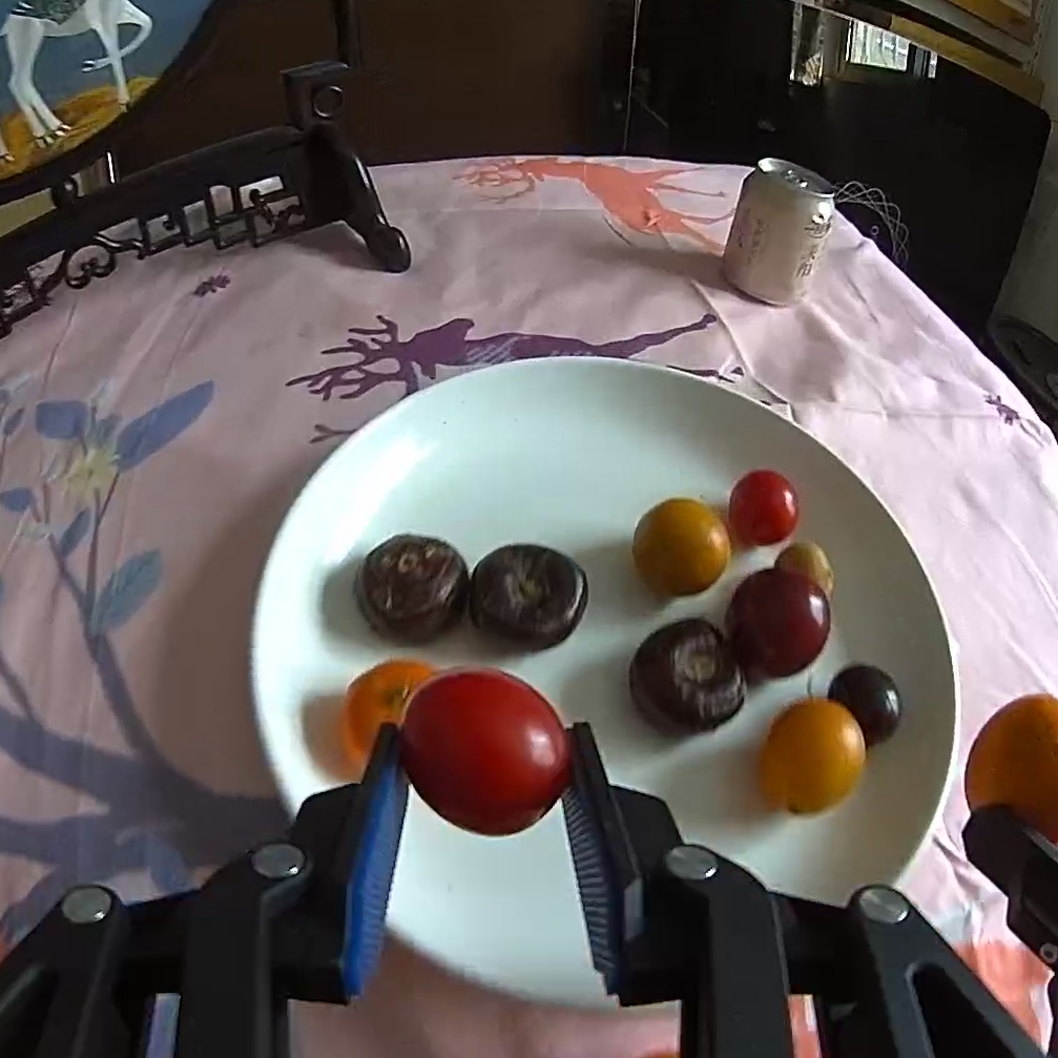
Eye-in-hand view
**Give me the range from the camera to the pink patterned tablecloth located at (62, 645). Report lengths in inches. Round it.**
Approx. 9 in.

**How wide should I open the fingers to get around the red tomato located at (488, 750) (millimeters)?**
Approx. 30 mm.

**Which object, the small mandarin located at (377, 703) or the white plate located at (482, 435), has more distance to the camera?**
The white plate.

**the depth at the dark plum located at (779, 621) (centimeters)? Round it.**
Approx. 20 cm.

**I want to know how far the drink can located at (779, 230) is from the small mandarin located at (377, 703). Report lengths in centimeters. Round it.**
Approx. 36 cm.

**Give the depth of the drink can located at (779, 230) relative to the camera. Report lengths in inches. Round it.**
Approx. 13 in.

